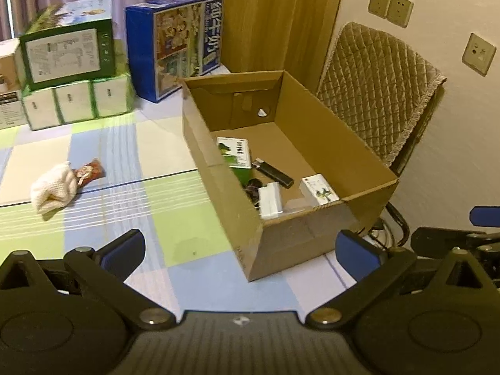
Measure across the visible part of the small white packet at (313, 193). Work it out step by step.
Real size ≈ 4.8 cm
Edges: (305, 199), (328, 183)
Size in pixels = √((328 - 305)² + (199 - 183)²) = 28 px
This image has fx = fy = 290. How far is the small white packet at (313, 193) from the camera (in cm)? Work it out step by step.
Depth = focal length · real size / size in pixels = 290 · 4.8 / 28 = 49.7 cm
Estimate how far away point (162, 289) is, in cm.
34.1
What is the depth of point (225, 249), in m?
0.402
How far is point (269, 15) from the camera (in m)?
0.861
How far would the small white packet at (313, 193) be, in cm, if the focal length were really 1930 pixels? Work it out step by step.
Depth = focal length · real size / size in pixels = 1930 · 4.8 / 28 = 330.9 cm
